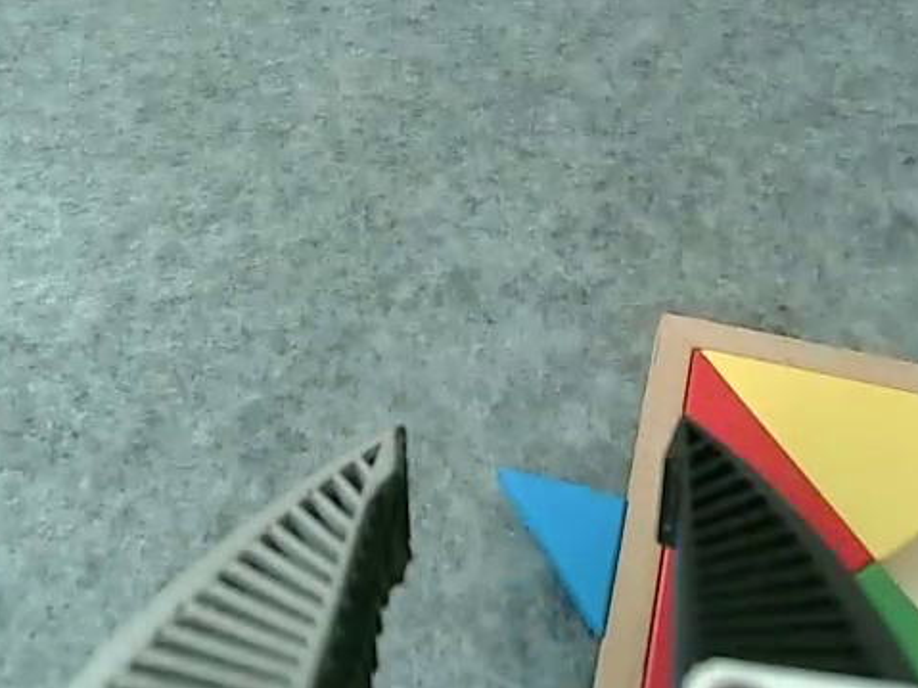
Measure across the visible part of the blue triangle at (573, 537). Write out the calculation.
Real span ≈ 2.3 cm
Endpoints: (546, 554), (623, 507)
Span in pixels = sqrt((623 - 546)^2 + (554 - 507)^2) = 90 px
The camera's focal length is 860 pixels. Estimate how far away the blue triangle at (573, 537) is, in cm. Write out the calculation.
Depth = focal length * real span / span in pixels = 860 * 2.3 / 90 = 22.0 cm
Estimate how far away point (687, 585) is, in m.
0.10
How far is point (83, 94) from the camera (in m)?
0.31
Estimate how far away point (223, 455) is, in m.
0.23
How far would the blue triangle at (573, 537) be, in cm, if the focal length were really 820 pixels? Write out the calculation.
Depth = focal length * real span / span in pixels = 820 * 2.3 / 90 = 21.0 cm
